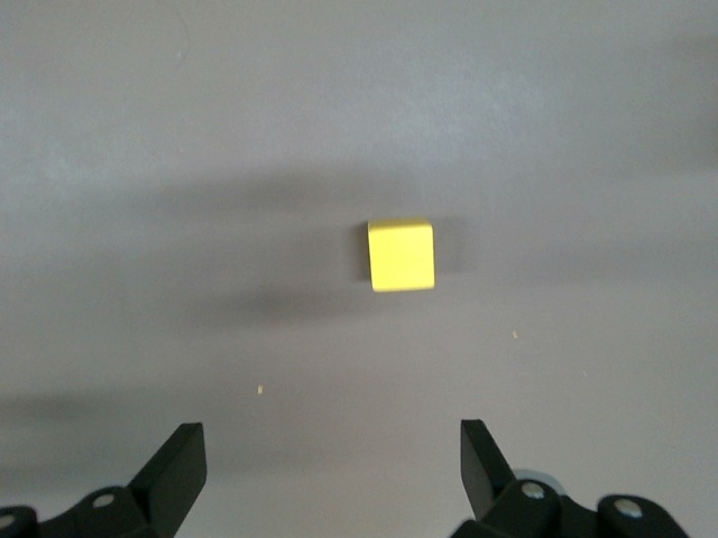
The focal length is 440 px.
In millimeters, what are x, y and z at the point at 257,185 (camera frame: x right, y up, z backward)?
(-88, 72, -365)

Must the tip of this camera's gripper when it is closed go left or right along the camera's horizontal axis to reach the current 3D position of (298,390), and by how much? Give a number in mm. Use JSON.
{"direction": "left", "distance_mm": 49}

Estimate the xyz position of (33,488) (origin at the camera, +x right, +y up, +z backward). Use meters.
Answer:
(-0.338, -0.224, -0.443)

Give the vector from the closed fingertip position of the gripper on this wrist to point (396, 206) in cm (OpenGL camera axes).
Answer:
(4.0, 11.4, -20.5)

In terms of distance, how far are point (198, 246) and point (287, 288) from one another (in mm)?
86

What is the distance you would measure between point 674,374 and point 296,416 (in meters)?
0.362

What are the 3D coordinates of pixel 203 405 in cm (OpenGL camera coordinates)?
(-15.3, -13.0, -41.8)

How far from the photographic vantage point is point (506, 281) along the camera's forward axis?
1.263 ft

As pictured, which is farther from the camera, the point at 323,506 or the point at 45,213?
the point at 323,506

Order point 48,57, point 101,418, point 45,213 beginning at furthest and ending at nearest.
point 101,418, point 45,213, point 48,57

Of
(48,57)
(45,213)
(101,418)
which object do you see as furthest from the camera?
(101,418)

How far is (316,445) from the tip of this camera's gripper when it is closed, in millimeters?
290

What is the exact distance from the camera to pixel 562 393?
16.24 inches

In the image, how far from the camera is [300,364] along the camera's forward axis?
0.407m

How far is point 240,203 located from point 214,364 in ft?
0.508

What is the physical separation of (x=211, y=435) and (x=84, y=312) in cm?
16.7

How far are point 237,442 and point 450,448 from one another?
0.211 meters

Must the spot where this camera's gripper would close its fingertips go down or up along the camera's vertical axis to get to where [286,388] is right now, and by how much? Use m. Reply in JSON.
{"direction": "down", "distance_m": 0.052}

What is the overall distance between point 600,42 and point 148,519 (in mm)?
409

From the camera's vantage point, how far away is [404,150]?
0.357m

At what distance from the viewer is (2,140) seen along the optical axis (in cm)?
35.7

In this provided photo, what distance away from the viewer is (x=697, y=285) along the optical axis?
0.384m

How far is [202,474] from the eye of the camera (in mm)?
147

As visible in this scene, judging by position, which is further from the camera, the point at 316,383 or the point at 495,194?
the point at 316,383

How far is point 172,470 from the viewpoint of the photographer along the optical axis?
4.84 inches

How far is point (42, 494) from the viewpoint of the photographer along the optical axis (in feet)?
1.460

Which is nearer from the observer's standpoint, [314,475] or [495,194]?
[495,194]
